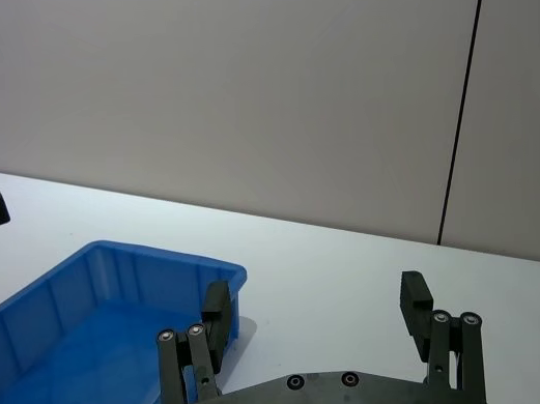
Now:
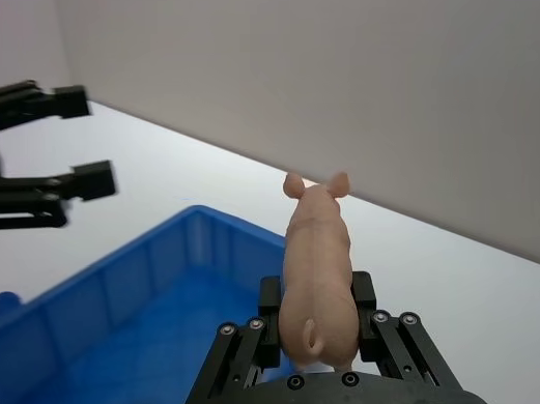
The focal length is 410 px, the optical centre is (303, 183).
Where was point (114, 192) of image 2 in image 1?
[8, 220]
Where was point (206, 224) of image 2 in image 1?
[108, 258]
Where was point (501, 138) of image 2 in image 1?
[361, 142]
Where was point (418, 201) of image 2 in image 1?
[307, 208]
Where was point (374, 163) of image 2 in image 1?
[264, 181]
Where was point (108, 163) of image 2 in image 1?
out of view
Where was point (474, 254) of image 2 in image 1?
[360, 244]
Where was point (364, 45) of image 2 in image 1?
[235, 79]
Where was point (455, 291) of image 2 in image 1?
[346, 276]
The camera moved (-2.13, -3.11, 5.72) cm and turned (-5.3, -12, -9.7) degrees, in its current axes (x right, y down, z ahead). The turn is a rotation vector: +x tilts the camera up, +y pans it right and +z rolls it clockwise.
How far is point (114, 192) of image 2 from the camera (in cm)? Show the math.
Match in image 1: (8, 220)
Lens distortion: small
Without the rotation = (8, 220) rotated by (5.3, 12, 9.7) degrees = (123, 142)
Disparity in y = 142 - 192 = -50 px
Pixels from centre = 142 - 183 = -41 px
Depth = (focal length * move down - pixels from centre * move ahead) / disparity = (410 * (-3.11) - (-41) * 5.72) / (-50) = (-1275.1 - (-234.52)) / (-50) = -1040.58 / (-50) = 20.8 cm
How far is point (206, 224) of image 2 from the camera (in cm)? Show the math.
Match in image 1: (108, 258)
Lens distortion: small
Without the rotation = (108, 258) rotated by (5.3, 12, 9.7) degrees = (200, 191)
Disparity in y = 191 - 224 = -33 px
Pixels from centre = 191 - 183 = 8 px
Depth = (focal length * move down - pixels from centre * move ahead) / disparity = (410 * (-3.11) - 8 * 5.72) / (-33) = (-1275.1 - 45.76) / (-33) = -1320.86 / (-33) = 40.0 cm
